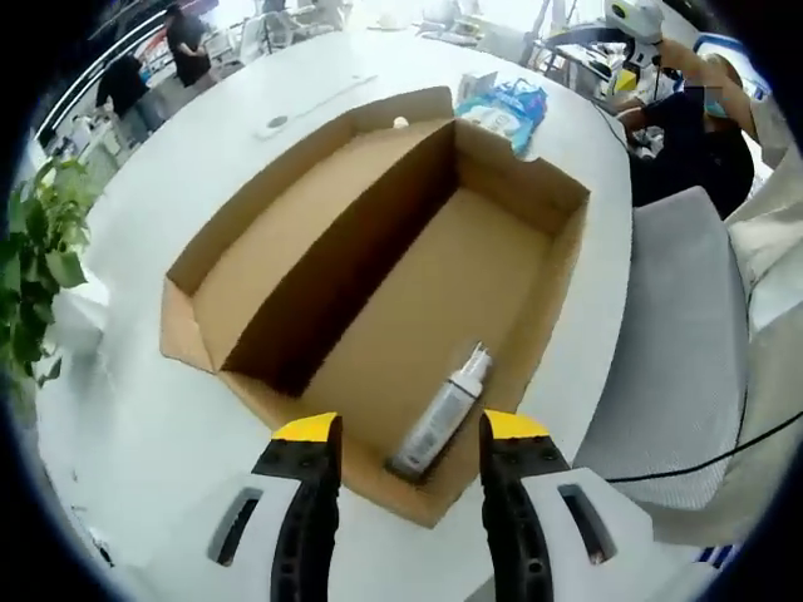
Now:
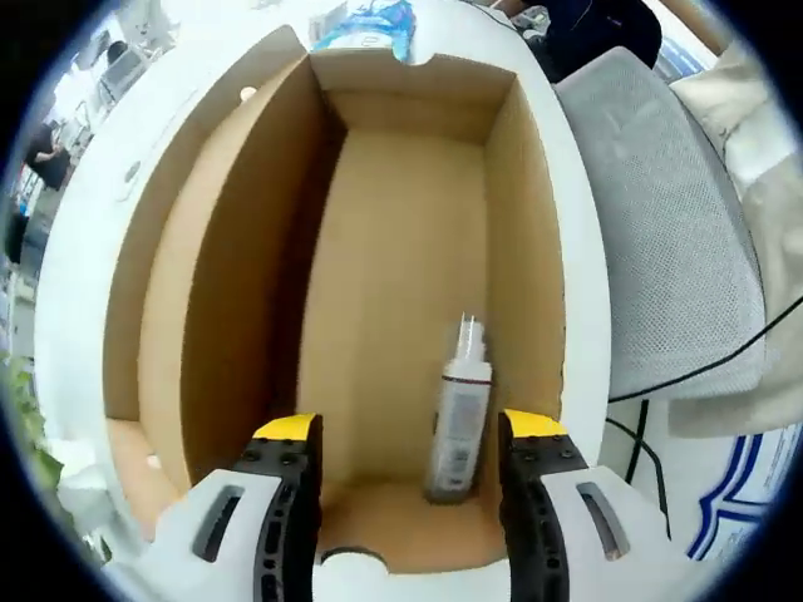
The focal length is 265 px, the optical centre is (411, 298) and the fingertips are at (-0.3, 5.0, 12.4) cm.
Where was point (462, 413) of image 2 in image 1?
[447, 409]
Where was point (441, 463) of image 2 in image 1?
[412, 440]
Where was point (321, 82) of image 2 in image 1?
[455, 141]
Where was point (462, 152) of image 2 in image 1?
[533, 236]
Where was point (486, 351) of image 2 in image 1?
[484, 377]
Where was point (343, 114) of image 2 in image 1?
[460, 171]
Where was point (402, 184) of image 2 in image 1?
[479, 243]
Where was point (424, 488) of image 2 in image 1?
[388, 456]
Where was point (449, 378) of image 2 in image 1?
[451, 381]
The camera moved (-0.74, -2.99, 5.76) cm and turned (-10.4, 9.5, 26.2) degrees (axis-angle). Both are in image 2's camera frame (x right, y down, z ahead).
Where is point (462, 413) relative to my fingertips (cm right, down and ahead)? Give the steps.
Same point in image 1: (447, 409)
Lens distortion: small
Without the rotation = (447, 409) rotated by (10.4, -9.5, -26.2) degrees = (435, 340)
Disparity in y = 340 - 413 = -73 px
Pixels from centre = 340 - 298 = 42 px
Depth = (focal length * move down - pixels from centre * move ahead) / disparity = (265 * (-2.99) - 42 * 5.76) / (-73) = (-792.35 - 241.92) / (-73) = -1034.27 / (-73) = 14.2 cm
Right of the camera ≈ 2.9 cm
Down from the camera ≈ 6.6 cm
From the fingertips = (right, down, depth) - fingertips = (2.9, 6.6, 14.2) - (-0.3, 5.0, 12.4) = (3.2, 1.6, 1.8) cm
Between the fingers? no
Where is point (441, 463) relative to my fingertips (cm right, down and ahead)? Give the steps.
Same point in image 1: (412, 440)
Lens distortion: too large to triangulate
Depth by eye ≈ 13.1 cm
Right of the camera ≈ 1.7 cm
Down from the camera ≈ 9.5 cm
From the fingertips = (right, down, depth) - fingertips = (1.7, 9.5, 13.1) - (-0.3, 5.0, 12.4) = (2.0, 4.5, 0.7) cm
Between the fingers? no
